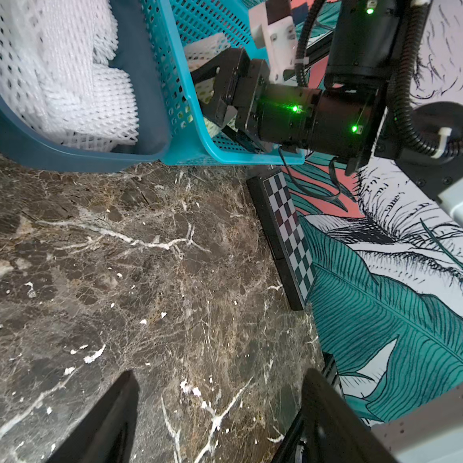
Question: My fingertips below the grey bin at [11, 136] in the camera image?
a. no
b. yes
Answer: b

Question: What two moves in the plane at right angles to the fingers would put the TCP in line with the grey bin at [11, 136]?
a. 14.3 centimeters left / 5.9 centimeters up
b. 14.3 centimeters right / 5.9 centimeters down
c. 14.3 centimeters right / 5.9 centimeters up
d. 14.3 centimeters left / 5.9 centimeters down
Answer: a

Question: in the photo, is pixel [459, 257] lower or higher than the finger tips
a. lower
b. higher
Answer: b

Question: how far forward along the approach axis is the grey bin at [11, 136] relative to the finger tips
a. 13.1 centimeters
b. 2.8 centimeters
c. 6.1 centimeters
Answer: a

